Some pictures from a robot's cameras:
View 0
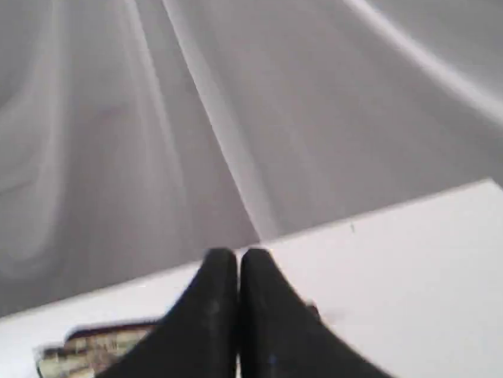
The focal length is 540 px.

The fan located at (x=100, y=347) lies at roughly 61.9 centimeters from the camera.
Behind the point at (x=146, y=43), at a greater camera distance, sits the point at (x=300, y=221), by 22.1 centimeters.
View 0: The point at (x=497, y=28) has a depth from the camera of 103.3 centimeters.
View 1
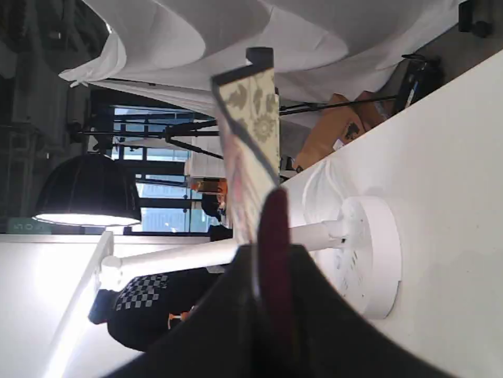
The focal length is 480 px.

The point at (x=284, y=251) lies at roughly 10.8 centimeters from the camera.
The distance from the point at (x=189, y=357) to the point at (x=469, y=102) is 40.9 centimeters.
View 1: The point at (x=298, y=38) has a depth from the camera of 214.4 centimeters.
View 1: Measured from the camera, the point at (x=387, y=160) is 56.9 centimeters away.
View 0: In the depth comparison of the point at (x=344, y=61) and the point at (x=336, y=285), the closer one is the point at (x=336, y=285).
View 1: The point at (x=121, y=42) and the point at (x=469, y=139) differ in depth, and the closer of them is the point at (x=469, y=139).
